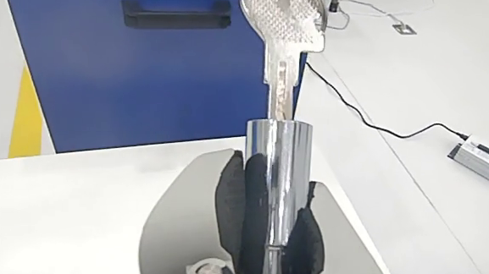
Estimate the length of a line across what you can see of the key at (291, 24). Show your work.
Real size: about 2.1 cm
Edge pixels: (257, 33), (326, 17)
Size in pixels = sqrt((326 - 257)^2 + (33 - 17)^2) = 71 px
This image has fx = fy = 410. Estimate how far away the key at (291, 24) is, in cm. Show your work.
Depth = focal length * real size / size in pixels = 410 * 2.1 / 71 = 12.1 cm
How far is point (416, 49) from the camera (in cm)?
243.2
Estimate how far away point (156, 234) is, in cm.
9.5
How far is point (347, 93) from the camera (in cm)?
198.5
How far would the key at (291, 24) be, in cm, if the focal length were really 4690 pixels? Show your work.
Depth = focal length * real size / size in pixels = 4690 * 2.1 / 71 = 138.7 cm
